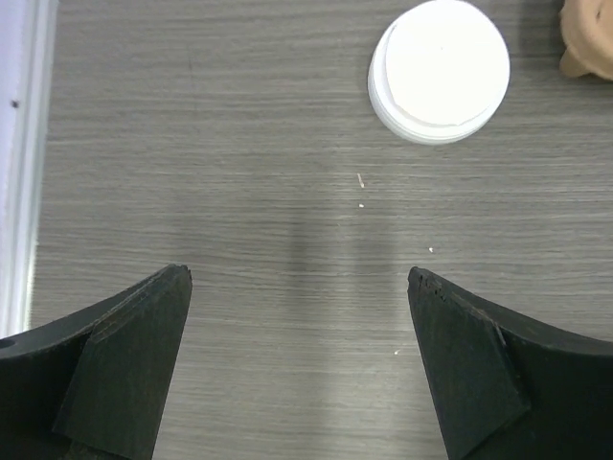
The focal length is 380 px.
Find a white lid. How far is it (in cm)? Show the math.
Location: (439, 67)
Edge pixels: (391, 25), (486, 121)
Apparent span = √((486 − 391)² + (121 − 25)²) = 135 px
True span ≈ 8.9 cm
Distance from the camera = focal length × true span / apparent span = 380 × 8.9 / 135 = 25.1 cm
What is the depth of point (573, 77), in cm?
25.3
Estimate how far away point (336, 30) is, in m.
0.276
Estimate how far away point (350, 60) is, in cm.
27.3
